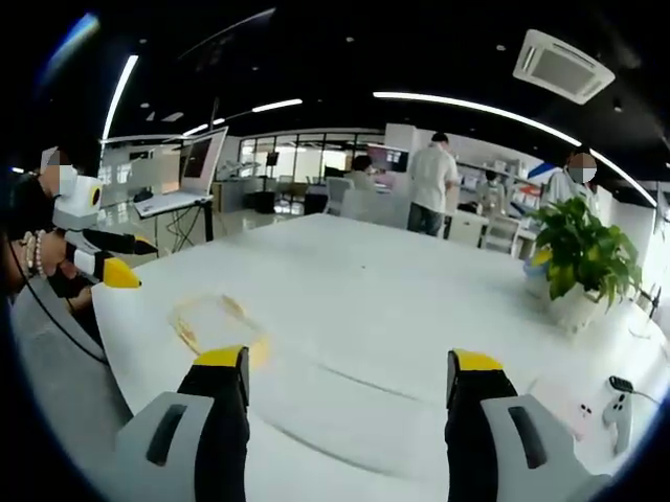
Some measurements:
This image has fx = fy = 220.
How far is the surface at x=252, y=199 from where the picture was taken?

201.9 inches

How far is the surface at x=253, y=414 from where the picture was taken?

7.0 inches

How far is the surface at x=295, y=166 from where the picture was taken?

226.7 inches

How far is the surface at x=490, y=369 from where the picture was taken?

2.9 inches

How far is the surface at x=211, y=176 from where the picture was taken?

23.5 inches

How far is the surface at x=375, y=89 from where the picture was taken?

142.8 inches

